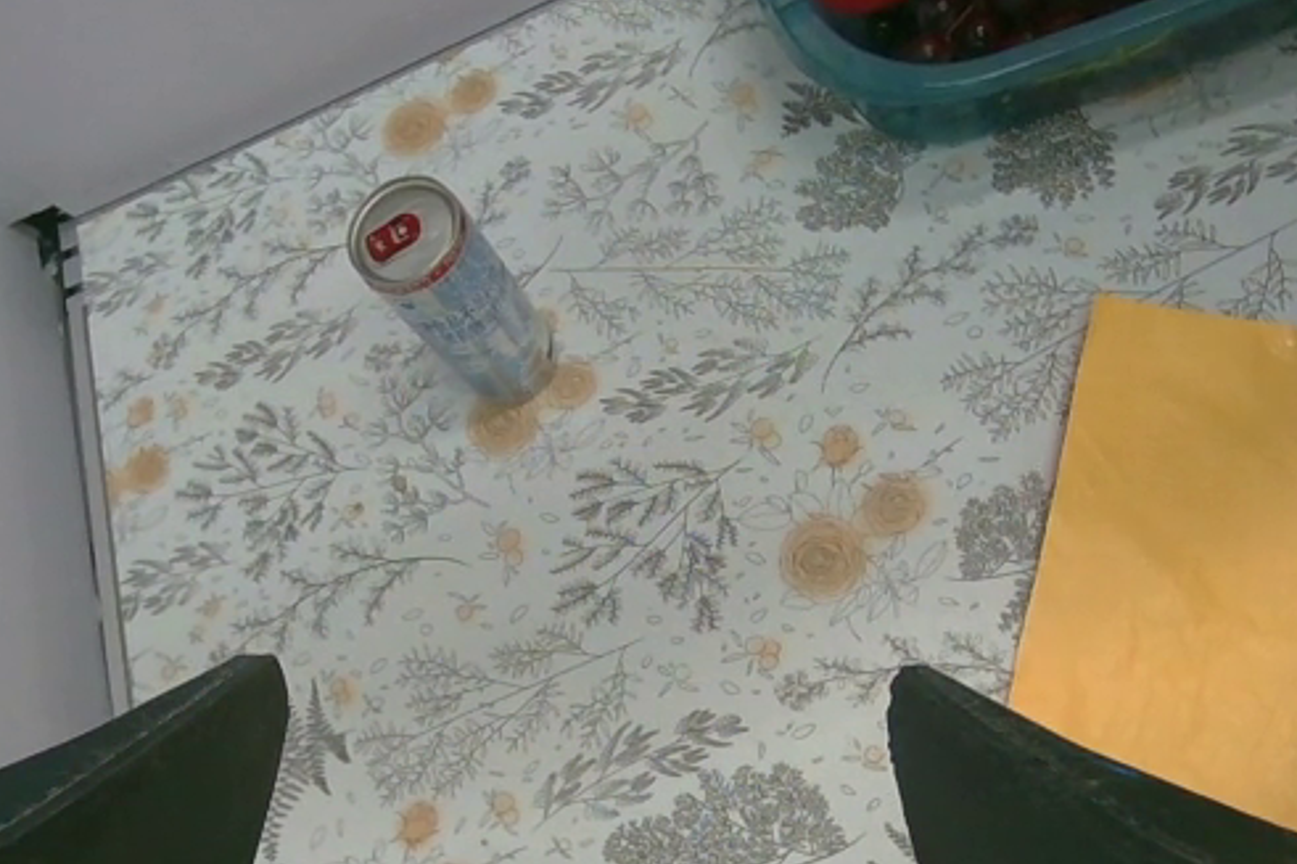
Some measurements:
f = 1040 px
So if the can at (x=421, y=254) were to go to where the floral-print cloth at (x=593, y=630) is, what's that move in the camera's left/right, up/down and forward/back?
A. 7.1 cm to the left, 16.0 cm up and 8.1 cm forward
B. 7.1 cm to the right, 16.0 cm down and 8.1 cm forward
C. 7.1 cm to the right, 16.0 cm up and 8.1 cm forward
D. 7.1 cm to the left, 16.0 cm down and 8.1 cm forward
Answer: B
Does the can at (x=421, y=254) measure less than 2.2 cm in width?
A. Yes
B. No
Answer: B
